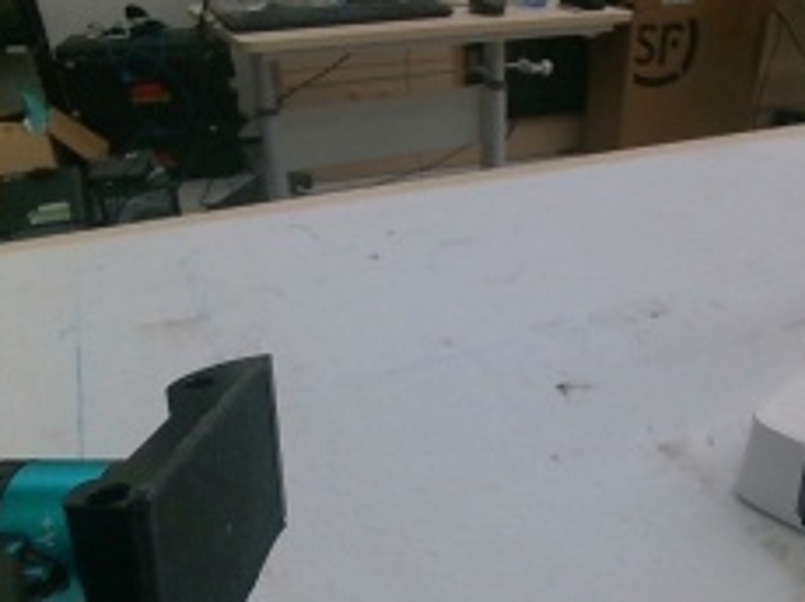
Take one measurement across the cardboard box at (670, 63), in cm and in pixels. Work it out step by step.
Real size ≈ 57.3 cm
Edges: (593, 63), (757, 63)
Size in pixels = 757 − 593 = 164 px
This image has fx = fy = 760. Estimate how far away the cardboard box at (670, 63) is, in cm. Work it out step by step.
Distance from the camera = focal length × real size ÷ size in pixels = 760 × 57.3 ÷ 164 = 265.5 cm
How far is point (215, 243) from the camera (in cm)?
41.6
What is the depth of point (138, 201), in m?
1.557
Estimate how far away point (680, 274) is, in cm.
37.4
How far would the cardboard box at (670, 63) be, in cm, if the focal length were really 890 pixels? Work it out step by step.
Distance from the camera = focal length × real size ÷ size in pixels = 890 × 57.3 ÷ 164 = 311.0 cm
